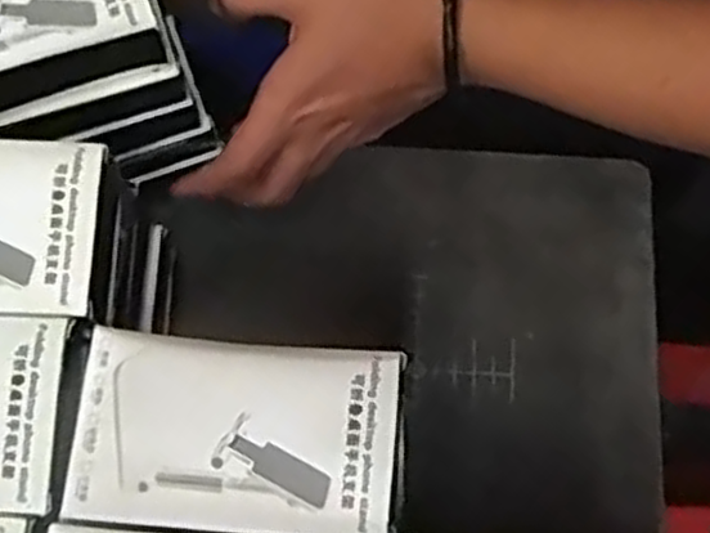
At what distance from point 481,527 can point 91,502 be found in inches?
7.84

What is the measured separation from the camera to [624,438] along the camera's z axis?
459 mm

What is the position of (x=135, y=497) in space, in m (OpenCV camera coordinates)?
(-0.076, 0.081, 0.323)

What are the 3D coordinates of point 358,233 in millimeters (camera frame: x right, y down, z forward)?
(2, -17, 492)

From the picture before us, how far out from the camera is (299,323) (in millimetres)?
479

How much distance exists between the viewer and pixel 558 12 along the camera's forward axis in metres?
0.36

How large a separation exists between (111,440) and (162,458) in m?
0.02

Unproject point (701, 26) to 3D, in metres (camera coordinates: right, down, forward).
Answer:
(0.127, -0.088, 0.335)

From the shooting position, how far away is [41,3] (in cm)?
37.5

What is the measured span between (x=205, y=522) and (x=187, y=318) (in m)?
0.16

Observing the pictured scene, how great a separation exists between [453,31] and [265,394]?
0.547 ft

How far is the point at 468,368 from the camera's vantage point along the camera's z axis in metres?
0.48

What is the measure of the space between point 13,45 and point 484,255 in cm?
25.5

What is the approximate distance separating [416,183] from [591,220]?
0.10 m

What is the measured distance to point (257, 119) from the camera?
42.4cm

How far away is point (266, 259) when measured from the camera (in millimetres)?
480

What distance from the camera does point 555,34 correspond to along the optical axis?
0.36 meters

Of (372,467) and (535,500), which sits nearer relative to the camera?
(372,467)

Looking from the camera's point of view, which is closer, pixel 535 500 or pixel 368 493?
pixel 368 493

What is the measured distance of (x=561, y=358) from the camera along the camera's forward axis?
478 millimetres
